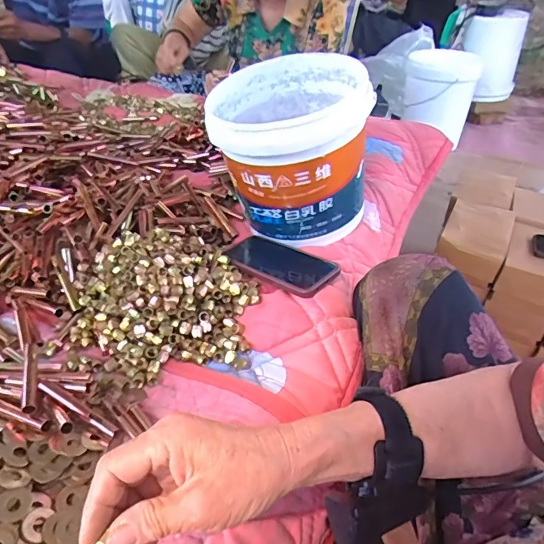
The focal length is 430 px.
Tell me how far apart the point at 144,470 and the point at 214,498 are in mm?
44

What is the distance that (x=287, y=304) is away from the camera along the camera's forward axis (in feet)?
1.662

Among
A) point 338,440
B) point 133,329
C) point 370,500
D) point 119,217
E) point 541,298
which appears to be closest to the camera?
point 338,440

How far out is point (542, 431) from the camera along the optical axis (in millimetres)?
290

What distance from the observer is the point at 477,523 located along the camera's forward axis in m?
0.392

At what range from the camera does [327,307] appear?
0.503 metres

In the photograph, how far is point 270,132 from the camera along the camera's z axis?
489 millimetres

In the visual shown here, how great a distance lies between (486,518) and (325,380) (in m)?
0.186

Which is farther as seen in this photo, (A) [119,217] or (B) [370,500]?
(A) [119,217]

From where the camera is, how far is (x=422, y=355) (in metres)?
0.411

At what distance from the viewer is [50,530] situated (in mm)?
326

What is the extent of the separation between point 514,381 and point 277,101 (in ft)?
1.733

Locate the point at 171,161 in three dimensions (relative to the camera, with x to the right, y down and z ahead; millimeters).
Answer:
(-193, -212, 826)

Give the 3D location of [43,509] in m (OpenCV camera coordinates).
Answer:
(-0.178, 0.185, 0.335)

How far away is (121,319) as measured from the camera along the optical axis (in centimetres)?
49.0

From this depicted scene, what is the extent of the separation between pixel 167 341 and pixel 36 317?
18.0 cm

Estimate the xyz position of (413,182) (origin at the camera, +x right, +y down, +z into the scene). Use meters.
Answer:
(0.286, -0.180, 0.869)

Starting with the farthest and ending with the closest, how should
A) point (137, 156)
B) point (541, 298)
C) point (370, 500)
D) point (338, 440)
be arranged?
point (541, 298)
point (137, 156)
point (370, 500)
point (338, 440)

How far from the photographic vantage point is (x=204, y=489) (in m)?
0.242

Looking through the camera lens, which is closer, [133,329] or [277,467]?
[277,467]

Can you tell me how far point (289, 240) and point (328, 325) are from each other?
167mm

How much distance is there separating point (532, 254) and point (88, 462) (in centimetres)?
94.2

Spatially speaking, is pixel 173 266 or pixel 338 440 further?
pixel 173 266
